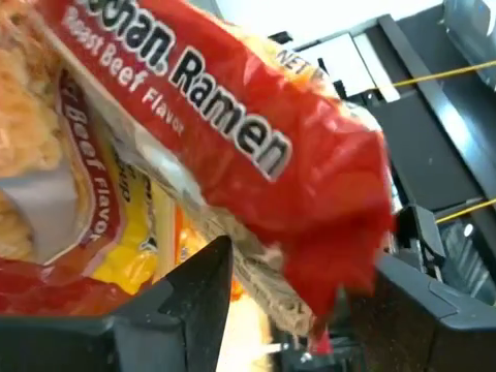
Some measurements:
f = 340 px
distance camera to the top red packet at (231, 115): 7.9 cm.
